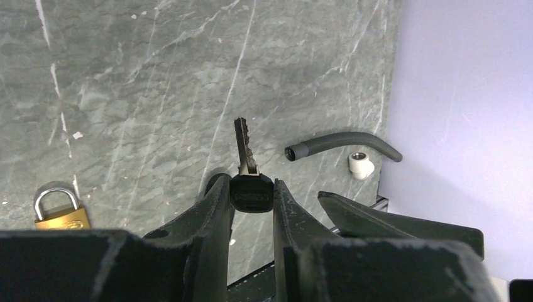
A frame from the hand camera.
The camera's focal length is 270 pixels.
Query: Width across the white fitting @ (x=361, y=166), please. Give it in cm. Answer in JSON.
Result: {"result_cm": 4.2}
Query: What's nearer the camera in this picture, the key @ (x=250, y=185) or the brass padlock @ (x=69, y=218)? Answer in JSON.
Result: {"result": "key"}
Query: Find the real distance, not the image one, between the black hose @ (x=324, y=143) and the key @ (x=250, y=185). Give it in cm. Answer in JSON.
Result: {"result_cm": 32.9}
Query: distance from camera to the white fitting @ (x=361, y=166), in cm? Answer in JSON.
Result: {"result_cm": 53.5}
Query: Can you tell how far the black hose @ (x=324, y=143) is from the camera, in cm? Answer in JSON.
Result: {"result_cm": 45.4}
